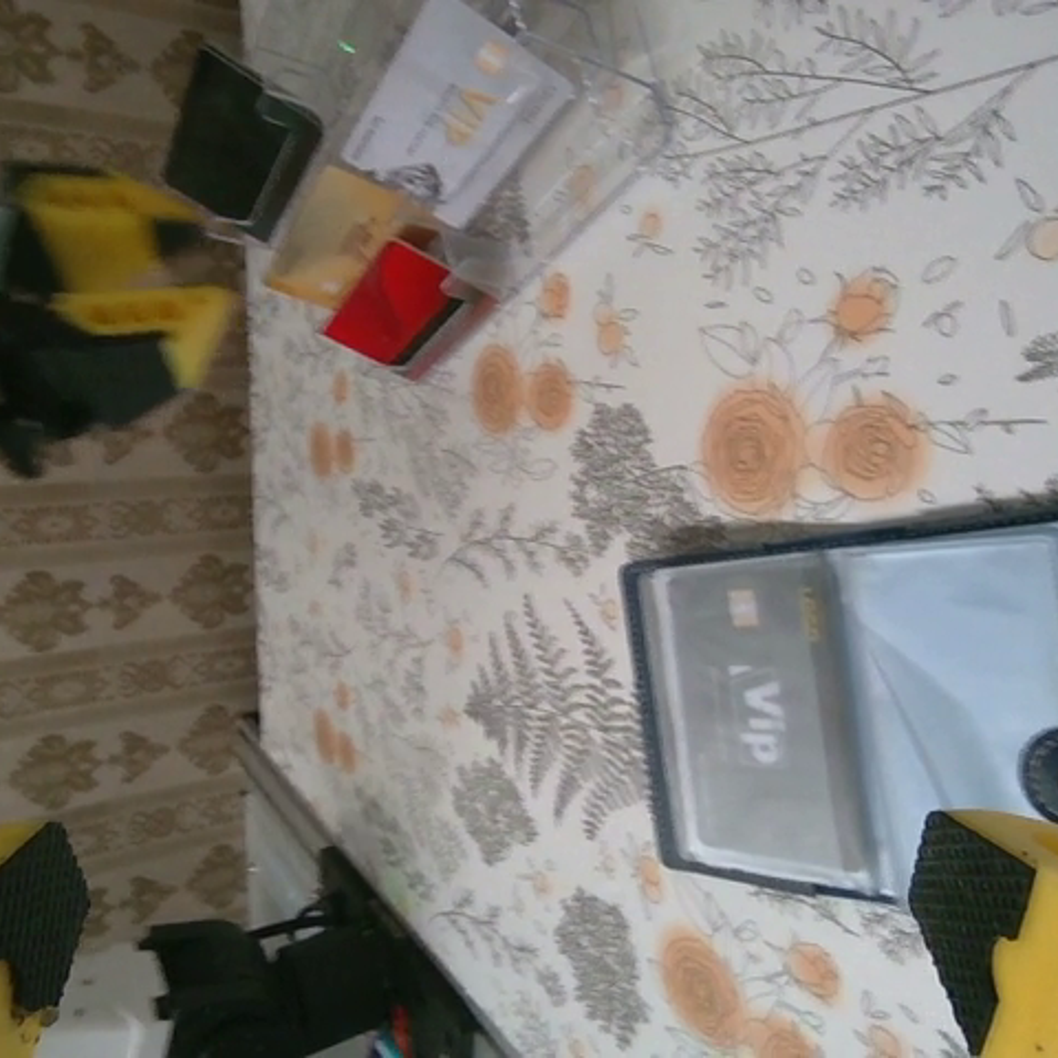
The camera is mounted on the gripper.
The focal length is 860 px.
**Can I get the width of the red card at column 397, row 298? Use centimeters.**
Roughly 3.5 cm.

